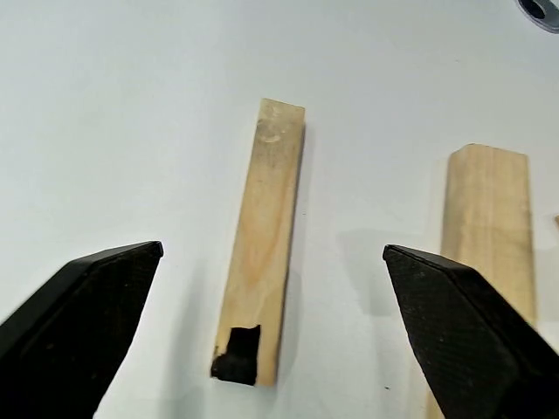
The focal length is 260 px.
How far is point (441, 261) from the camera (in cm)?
7.4
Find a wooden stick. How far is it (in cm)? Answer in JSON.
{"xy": [249, 331], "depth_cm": 11.5}
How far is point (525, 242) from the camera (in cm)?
13.7
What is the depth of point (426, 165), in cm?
16.8
